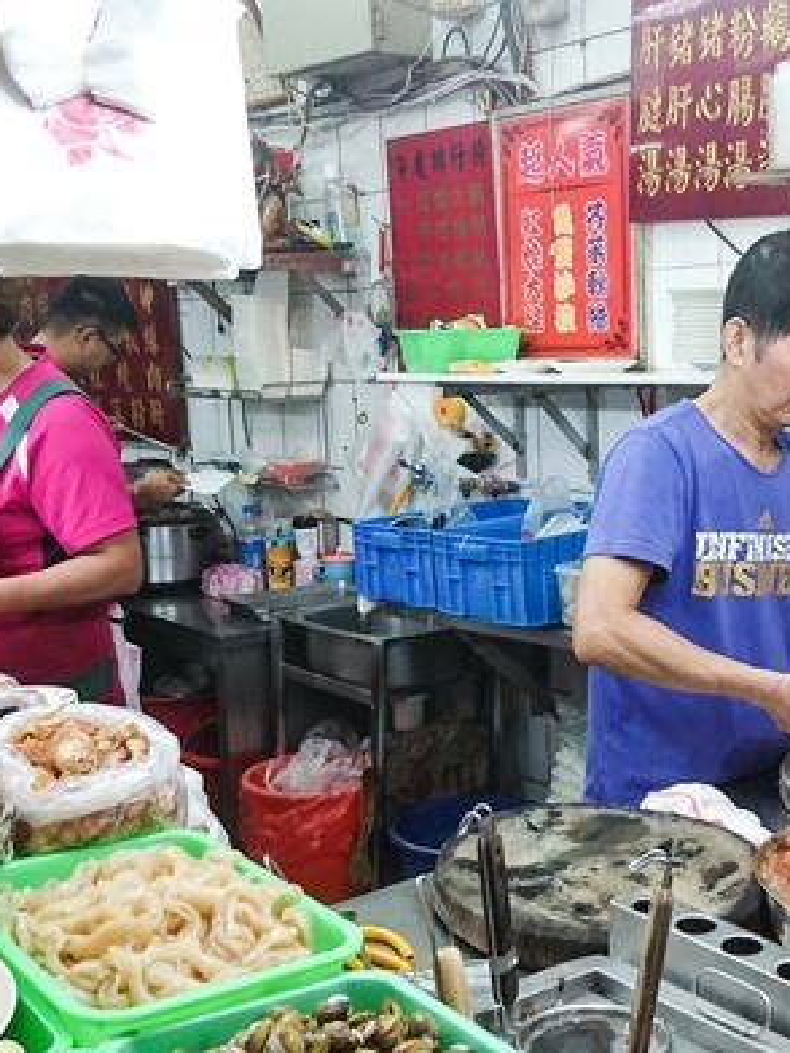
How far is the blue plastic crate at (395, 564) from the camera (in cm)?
494.9
